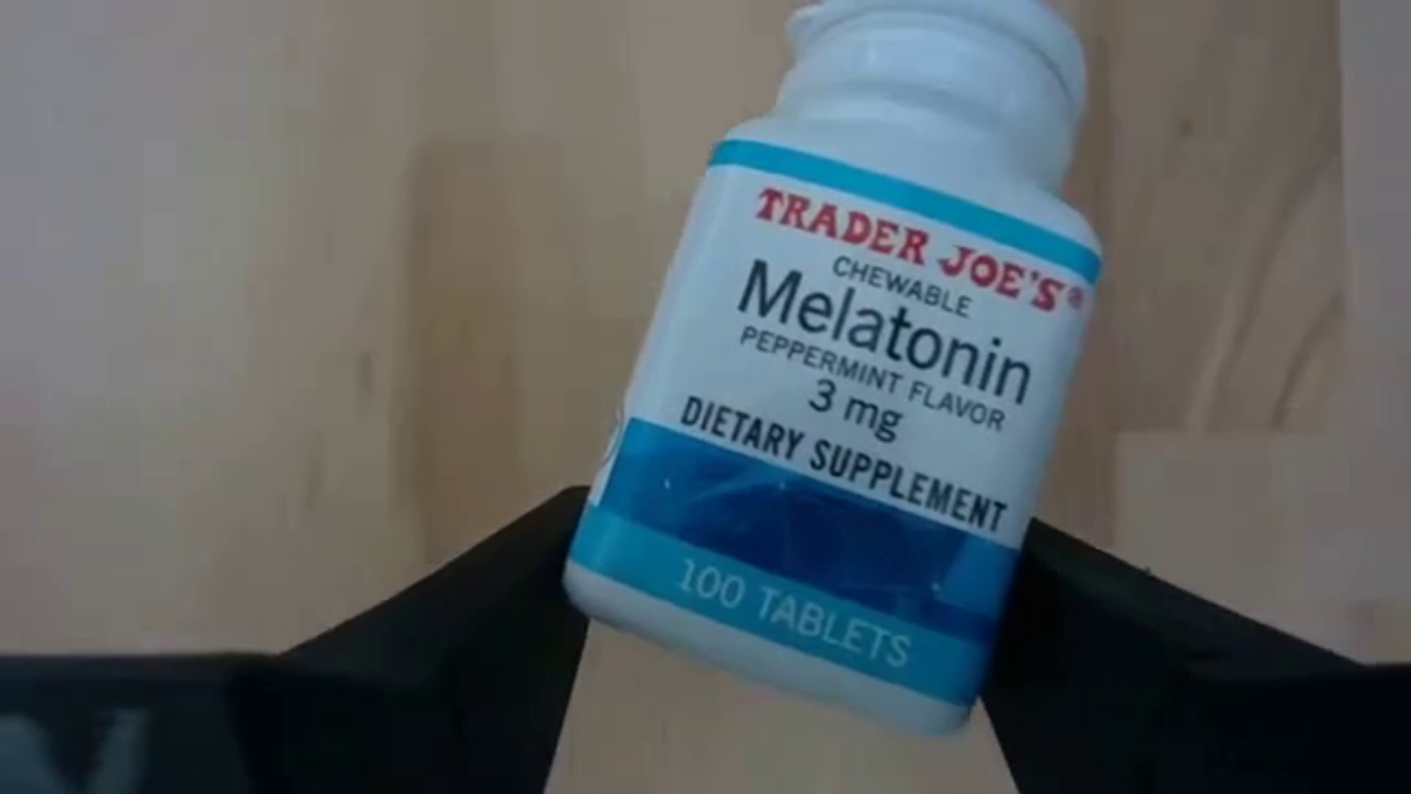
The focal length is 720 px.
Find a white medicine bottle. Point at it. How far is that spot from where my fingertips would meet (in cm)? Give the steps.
Where the fingertips would meet: at (776, 528), depth ≈ 11.0 cm
White medicine bottle: at (849, 378), depth ≈ 7.5 cm
Ahead = object depth − fingertip depth = 7.5 − 11.0 = -3.5 cm
Right of the fingertips ≈ 0.5 cm
Down from the fingertips ≈ -2.2 cm
Distance = √(ahead² + right² + down²) = √((-3.5)² + 0.5² + (-2.2)²) = 4.2 cm
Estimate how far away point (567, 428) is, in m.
0.144
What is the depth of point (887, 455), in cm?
7.5
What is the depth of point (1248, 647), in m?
0.062
